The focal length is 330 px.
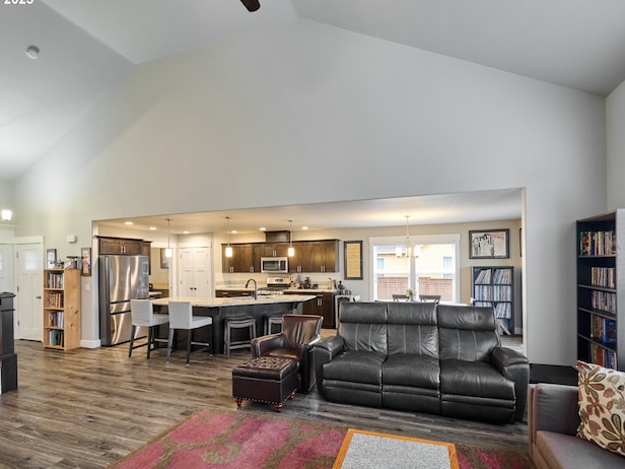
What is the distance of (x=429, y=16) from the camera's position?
3.48 meters

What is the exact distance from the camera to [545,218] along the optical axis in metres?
3.74

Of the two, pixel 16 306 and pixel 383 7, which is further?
pixel 16 306

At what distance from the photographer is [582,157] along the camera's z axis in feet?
12.0

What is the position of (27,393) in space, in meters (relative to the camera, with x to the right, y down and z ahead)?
(-3.43, 1.92, 3.98)

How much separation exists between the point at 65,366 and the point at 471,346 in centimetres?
574

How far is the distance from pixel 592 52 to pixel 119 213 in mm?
6841

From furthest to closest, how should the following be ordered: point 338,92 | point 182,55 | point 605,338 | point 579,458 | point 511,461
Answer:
point 182,55
point 338,92
point 605,338
point 511,461
point 579,458

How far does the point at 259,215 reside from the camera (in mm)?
5947

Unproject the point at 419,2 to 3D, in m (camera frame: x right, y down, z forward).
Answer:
(1.08, -2.33, 3.33)

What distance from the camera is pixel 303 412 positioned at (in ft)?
11.1

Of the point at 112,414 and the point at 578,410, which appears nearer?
the point at 578,410

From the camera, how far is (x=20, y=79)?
472 cm

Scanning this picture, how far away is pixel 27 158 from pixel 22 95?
2.01 metres

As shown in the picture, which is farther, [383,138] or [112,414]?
[383,138]

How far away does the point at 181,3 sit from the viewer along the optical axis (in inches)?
172

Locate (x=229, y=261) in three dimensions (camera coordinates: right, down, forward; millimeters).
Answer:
(-2289, 747, 9142)

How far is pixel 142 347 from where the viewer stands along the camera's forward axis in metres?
6.14

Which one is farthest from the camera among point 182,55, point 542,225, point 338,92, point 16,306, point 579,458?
point 16,306

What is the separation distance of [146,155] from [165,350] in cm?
345

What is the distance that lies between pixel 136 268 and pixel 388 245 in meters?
5.65

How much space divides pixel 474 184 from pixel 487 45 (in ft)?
4.88

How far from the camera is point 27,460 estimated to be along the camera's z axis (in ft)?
8.64
